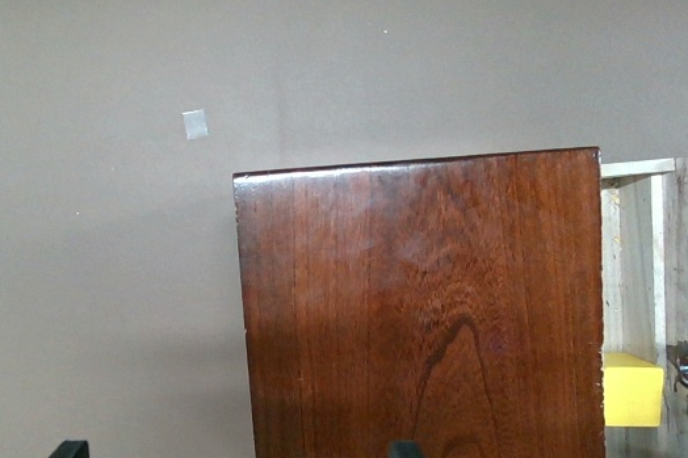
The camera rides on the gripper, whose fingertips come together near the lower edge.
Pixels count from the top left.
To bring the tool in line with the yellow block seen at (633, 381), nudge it right.
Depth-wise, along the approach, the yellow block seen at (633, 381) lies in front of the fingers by 24.3 centimetres.
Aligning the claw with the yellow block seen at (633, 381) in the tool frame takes 30.5 centimetres right and 5.7 centimetres down.
